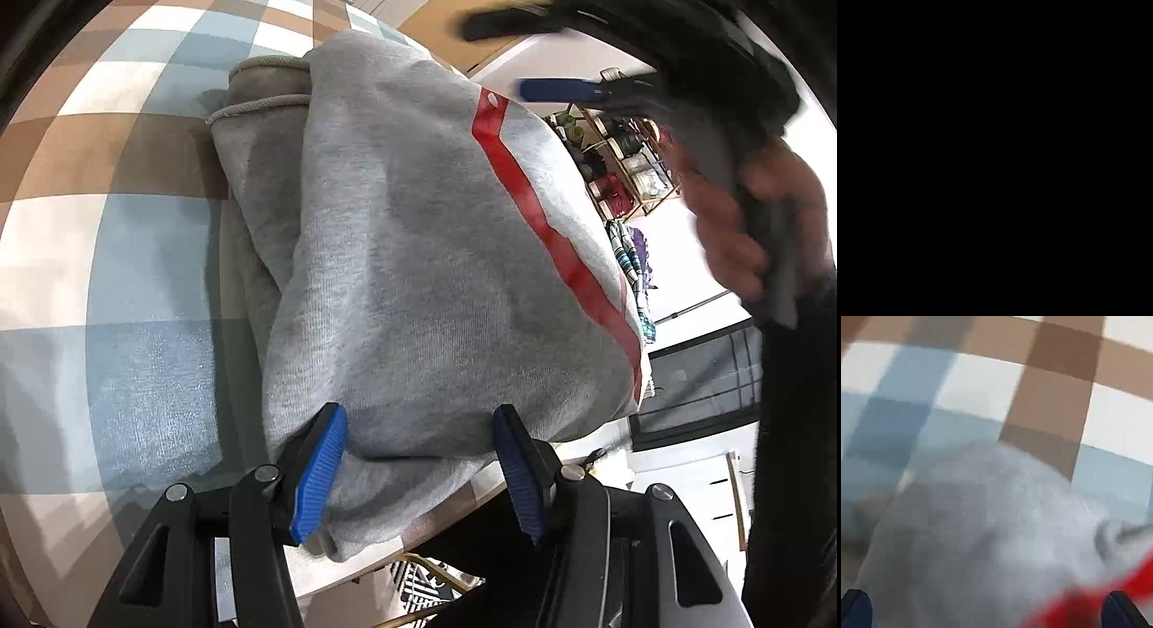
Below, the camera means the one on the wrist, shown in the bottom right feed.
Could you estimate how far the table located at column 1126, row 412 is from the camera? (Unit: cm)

26.7 centimetres from the camera.

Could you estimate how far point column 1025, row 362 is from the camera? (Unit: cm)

28.9 centimetres from the camera.

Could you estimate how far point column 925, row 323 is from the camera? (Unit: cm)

31.6 centimetres from the camera.

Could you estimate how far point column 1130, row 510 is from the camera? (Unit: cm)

23.8 centimetres from the camera.

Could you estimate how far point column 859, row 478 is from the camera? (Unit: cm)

26.1 centimetres from the camera.

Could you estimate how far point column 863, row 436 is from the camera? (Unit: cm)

27.4 centimetres from the camera.

